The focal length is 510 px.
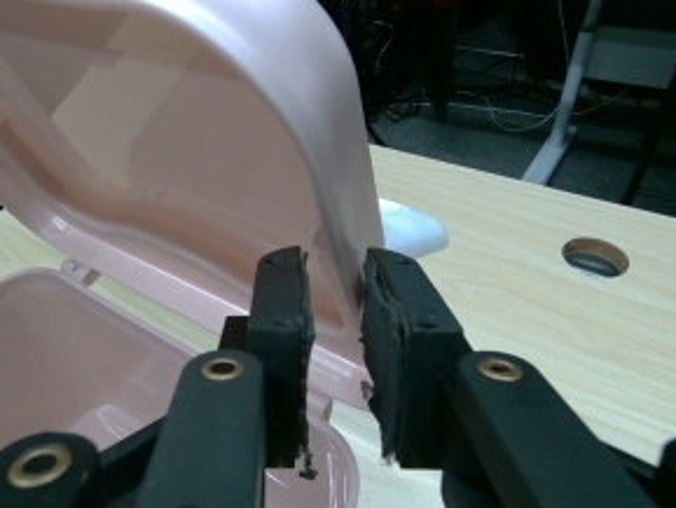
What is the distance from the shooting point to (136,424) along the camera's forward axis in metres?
0.326

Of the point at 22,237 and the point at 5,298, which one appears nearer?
the point at 5,298

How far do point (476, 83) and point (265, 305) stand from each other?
2244 millimetres

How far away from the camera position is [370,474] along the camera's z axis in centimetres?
30.5

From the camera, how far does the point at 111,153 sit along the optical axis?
20.0 centimetres

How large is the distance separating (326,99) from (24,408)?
0.299 metres

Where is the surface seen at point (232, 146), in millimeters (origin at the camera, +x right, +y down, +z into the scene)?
(-35, -36, 167)

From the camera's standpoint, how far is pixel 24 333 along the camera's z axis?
0.271 m

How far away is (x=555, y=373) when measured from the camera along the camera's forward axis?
35.8 centimetres

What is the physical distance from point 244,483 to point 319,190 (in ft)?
0.176

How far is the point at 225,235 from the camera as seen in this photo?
8.02 inches

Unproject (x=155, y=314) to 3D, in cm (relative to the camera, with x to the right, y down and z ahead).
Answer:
(-14.8, 4.9, 40.0)

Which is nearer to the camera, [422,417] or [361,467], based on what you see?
[422,417]

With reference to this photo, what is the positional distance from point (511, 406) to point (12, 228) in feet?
1.854

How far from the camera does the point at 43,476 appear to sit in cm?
5.1

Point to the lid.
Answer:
(181, 106)

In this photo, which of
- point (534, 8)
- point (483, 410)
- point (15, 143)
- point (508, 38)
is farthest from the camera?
point (508, 38)

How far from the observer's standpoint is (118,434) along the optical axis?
32.0 centimetres
